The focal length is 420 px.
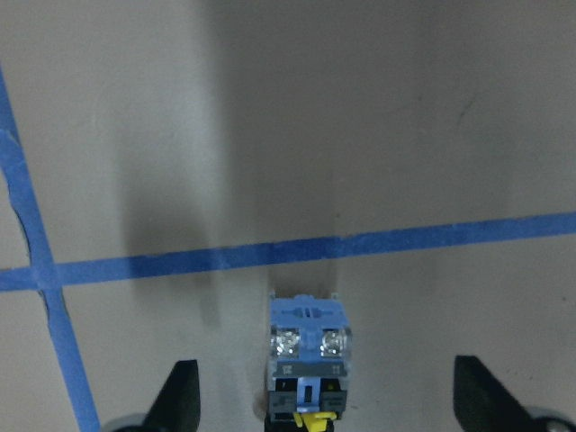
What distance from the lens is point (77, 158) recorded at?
15.6 cm

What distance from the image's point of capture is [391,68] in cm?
15.4

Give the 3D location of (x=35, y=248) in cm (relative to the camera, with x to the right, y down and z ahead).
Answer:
(-10.1, 1.2, 16.6)

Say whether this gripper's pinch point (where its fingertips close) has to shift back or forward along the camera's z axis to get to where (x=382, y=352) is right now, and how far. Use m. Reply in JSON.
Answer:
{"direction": "forward", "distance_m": 0.030}

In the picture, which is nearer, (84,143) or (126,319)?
(84,143)

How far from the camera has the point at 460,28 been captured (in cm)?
15.2

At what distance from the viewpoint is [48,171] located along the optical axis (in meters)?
0.16

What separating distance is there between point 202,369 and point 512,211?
150 millimetres

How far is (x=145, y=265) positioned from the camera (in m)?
0.17

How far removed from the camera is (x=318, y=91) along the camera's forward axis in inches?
6.10

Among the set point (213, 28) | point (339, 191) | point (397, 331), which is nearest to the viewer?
point (213, 28)

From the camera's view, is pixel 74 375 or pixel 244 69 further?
pixel 74 375

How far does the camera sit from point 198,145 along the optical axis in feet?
0.52

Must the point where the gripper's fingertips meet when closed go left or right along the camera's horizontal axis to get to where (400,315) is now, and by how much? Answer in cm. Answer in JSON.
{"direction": "right", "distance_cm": 3.6}

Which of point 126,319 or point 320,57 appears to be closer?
point 320,57

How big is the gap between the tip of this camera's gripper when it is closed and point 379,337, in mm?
39

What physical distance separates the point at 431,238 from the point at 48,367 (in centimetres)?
17.5

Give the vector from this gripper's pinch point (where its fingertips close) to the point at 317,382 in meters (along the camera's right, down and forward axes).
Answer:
(-0.003, 0.002, -0.010)

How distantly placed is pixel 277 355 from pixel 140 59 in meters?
0.12

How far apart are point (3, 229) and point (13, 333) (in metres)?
0.05

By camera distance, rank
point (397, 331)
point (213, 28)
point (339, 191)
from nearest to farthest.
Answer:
1. point (213, 28)
2. point (339, 191)
3. point (397, 331)

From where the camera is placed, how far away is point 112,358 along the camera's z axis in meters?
0.18

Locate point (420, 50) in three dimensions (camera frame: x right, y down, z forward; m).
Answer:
(0.048, -0.061, 0.153)

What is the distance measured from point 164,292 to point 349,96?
0.11m

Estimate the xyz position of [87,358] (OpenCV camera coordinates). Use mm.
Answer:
(-88, 61, 182)

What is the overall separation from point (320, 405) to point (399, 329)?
54 millimetres

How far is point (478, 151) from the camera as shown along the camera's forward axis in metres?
0.17
